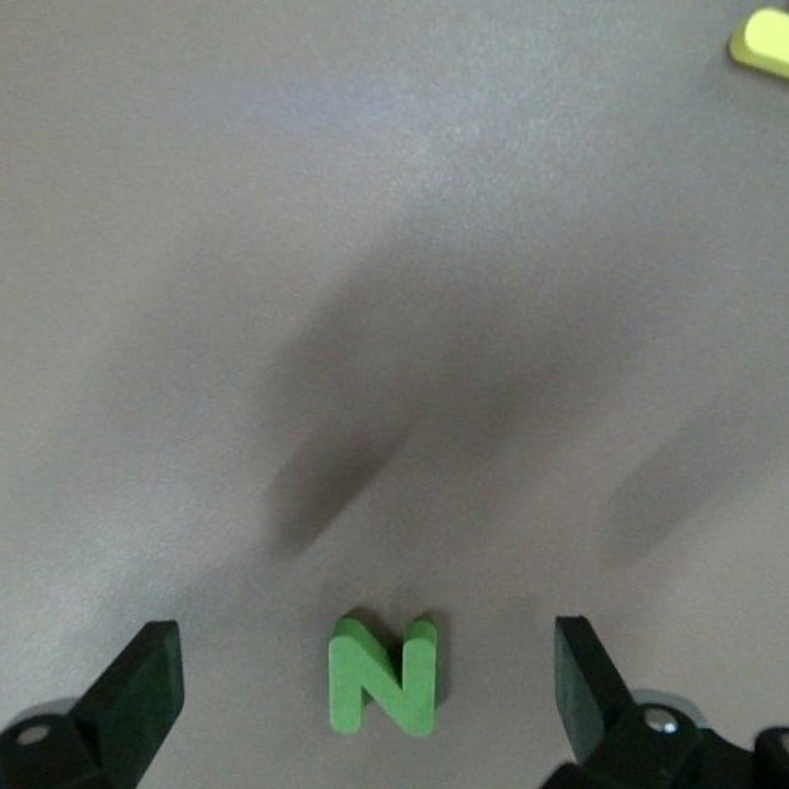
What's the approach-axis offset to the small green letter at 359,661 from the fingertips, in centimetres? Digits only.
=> 0.6
